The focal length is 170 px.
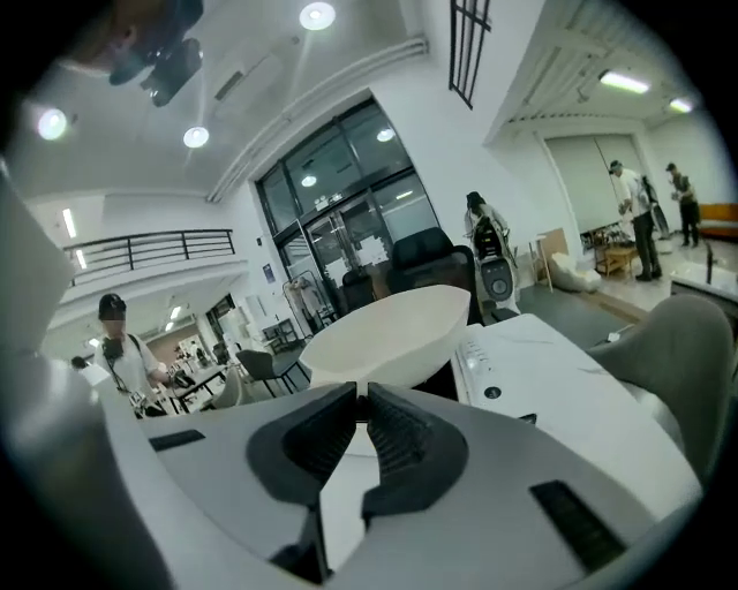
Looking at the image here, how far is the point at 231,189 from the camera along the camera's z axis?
3.413 meters

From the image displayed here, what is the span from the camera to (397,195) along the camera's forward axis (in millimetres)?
2727

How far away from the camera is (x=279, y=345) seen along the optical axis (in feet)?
12.667

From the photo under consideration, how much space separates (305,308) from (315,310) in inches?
11.87

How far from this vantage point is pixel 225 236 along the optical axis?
366.8 cm

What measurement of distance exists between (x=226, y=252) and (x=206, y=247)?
0.523 m

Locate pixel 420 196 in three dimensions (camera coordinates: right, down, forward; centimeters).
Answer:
(92.1, -170.1, 260.1)

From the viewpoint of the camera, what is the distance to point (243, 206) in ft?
11.508

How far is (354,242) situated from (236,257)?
3.020 metres

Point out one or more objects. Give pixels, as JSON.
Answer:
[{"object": "pan", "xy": [386, 327]}]

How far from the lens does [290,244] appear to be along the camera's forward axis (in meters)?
3.774

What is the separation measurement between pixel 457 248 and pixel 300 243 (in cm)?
355.6

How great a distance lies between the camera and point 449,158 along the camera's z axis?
6.824 ft

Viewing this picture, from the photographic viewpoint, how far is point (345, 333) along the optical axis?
0.380m

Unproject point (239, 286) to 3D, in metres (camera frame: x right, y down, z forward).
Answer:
(-3.492, -0.319, 4.204)

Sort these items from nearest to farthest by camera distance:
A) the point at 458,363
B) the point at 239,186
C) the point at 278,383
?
the point at 458,363
the point at 278,383
the point at 239,186

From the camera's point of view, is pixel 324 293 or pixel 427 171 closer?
pixel 427 171

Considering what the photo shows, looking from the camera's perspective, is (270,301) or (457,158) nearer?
(457,158)
